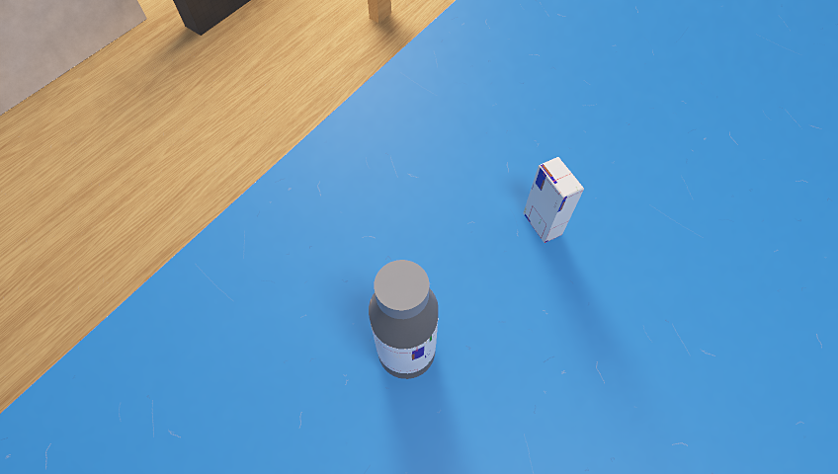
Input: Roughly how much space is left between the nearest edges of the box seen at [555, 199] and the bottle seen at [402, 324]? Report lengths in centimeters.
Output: Approx. 12.2 centimetres.
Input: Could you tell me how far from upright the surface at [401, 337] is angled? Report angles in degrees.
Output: Approx. 19 deg.
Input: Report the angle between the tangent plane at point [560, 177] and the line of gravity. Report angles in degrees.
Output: Approx. 90 deg.
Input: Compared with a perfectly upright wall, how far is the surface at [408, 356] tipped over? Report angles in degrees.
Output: Approx. 0 deg.
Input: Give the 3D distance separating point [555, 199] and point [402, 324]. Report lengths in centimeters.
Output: Approx. 16.0 centimetres.
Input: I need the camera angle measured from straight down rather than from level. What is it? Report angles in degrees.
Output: Approx. 30 deg.
